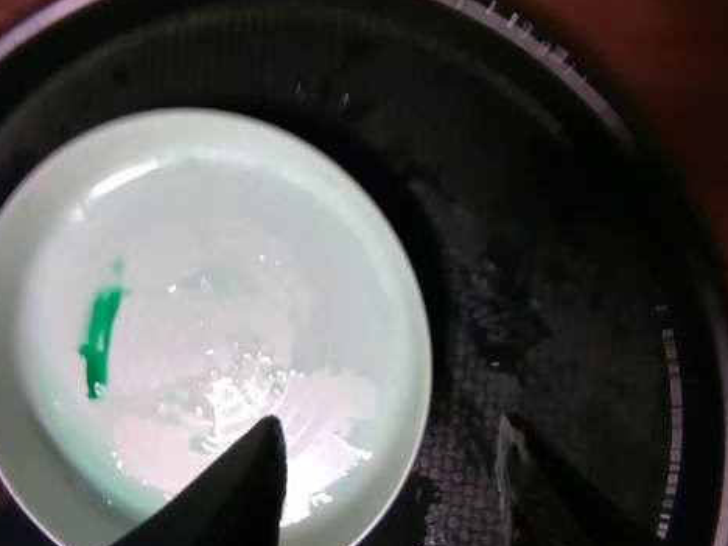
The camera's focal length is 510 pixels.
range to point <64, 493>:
8.6 inches
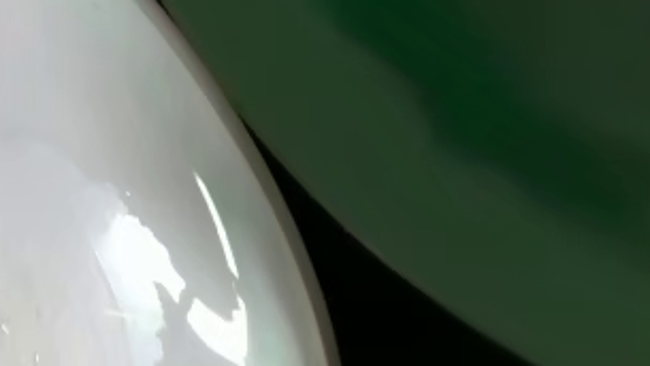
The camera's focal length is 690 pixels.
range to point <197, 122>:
3.7 inches
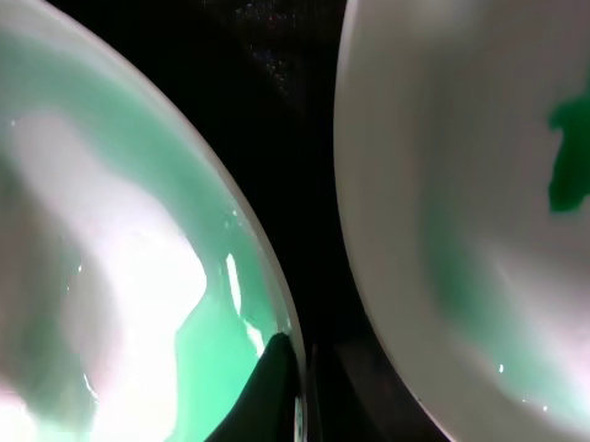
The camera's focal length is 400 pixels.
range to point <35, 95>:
3.3 inches
